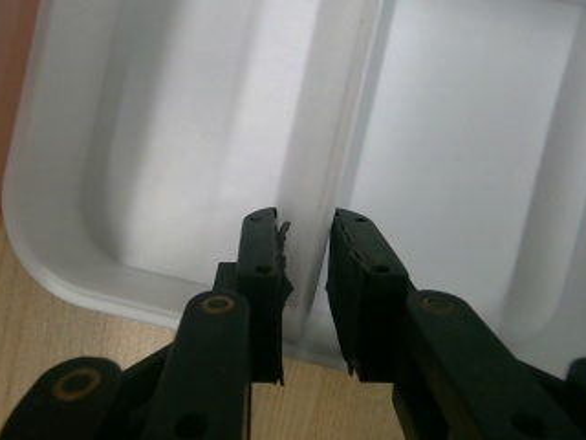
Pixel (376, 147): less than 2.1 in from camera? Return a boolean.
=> false
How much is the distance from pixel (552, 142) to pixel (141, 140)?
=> Best guess: 4.5 in.
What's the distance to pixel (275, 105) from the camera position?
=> Estimated at 4.7 in.
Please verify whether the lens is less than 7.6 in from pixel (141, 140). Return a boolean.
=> true
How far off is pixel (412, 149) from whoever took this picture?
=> Roughly 4.1 in.
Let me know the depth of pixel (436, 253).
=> Looks like 4.2 in.
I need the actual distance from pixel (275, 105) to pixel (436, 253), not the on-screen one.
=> Approximately 2.4 in.
